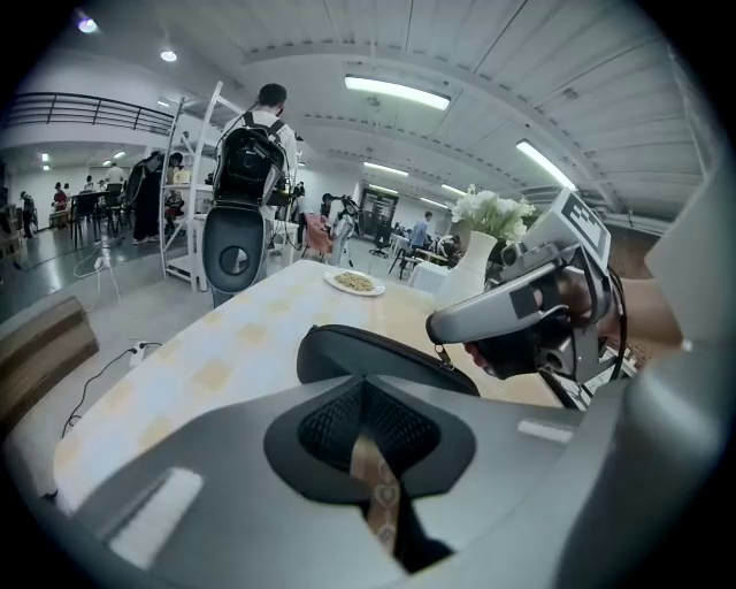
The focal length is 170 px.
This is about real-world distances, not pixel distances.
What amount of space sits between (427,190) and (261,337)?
17.356ft

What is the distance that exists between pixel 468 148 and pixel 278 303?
3.997 m

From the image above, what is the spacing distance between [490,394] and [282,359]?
26.8 centimetres

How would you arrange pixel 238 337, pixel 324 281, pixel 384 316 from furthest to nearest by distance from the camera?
pixel 324 281 > pixel 384 316 > pixel 238 337

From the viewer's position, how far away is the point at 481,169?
9.393 feet

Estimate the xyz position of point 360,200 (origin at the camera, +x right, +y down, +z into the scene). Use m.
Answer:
(-0.110, -2.608, 4.638)

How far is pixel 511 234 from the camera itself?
28.7 cm

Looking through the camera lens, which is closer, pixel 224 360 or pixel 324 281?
pixel 224 360

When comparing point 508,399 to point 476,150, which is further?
point 476,150

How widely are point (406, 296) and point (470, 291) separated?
16.2 centimetres

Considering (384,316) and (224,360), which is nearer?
(224,360)

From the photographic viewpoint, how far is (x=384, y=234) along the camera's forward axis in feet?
14.982

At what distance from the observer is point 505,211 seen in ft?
0.902

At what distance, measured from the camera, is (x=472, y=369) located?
225mm

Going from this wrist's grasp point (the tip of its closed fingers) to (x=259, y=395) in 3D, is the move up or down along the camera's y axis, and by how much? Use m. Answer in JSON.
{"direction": "down", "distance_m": 0.039}

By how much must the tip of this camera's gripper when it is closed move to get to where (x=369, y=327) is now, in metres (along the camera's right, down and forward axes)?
(0.000, 0.003, 0.161)

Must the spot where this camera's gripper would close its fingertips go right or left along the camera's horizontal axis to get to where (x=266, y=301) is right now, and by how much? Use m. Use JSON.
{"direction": "left", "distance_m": 0.165}

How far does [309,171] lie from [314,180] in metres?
0.312

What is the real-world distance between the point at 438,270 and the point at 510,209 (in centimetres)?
154.5

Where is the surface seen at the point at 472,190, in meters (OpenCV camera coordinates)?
(0.231, -0.217, 0.306)

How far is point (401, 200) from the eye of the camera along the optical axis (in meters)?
4.485

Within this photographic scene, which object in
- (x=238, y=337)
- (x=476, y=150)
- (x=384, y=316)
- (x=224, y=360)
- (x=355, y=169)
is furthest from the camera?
(x=355, y=169)

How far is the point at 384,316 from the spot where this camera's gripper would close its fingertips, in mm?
207

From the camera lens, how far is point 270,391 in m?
0.133

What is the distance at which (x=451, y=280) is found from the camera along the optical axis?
1.183ft

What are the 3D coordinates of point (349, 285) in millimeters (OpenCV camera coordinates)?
(-35, -13, 390)

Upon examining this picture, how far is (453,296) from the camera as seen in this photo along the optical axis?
35.0 cm
